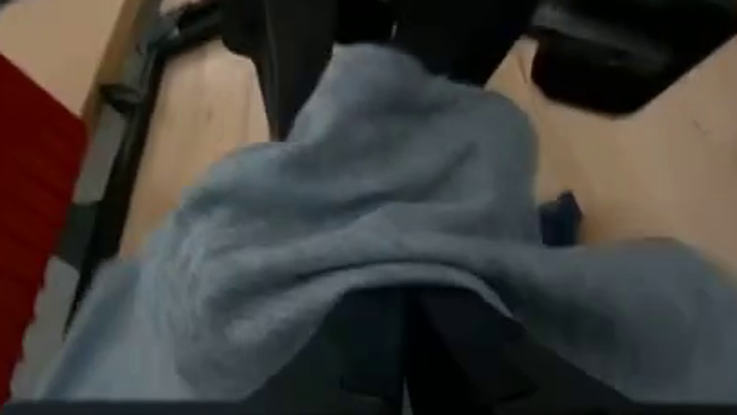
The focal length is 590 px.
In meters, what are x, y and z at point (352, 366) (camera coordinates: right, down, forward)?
(-0.002, 0.017, 0.066)

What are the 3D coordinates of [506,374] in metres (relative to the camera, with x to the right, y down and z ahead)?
(0.015, 0.018, 0.065)

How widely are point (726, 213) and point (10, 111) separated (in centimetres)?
55.3

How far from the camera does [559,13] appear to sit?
15.9 cm

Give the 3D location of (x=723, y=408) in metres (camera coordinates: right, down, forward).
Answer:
(0.022, 0.012, 0.037)

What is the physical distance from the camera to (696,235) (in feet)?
1.059

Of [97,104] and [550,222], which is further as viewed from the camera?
[97,104]

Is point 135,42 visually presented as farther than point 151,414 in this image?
Yes

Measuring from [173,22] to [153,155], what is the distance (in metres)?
0.207

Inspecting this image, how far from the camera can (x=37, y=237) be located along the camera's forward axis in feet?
1.630

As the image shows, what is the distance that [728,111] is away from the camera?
0.354m

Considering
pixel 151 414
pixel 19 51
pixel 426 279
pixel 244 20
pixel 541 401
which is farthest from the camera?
pixel 19 51

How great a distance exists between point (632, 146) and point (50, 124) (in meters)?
0.506

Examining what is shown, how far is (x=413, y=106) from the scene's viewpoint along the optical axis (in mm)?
119

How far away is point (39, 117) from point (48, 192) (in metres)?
0.076

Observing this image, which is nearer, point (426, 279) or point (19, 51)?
point (426, 279)

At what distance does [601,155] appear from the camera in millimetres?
375

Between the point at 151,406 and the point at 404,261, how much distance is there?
0.060 metres

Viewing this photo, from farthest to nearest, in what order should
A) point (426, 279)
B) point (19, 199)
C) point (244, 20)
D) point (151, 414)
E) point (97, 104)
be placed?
point (97, 104), point (19, 199), point (244, 20), point (426, 279), point (151, 414)

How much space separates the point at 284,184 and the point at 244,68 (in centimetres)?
53.9

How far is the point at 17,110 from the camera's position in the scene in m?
0.518

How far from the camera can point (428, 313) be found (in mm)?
83

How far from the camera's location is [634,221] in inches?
13.48
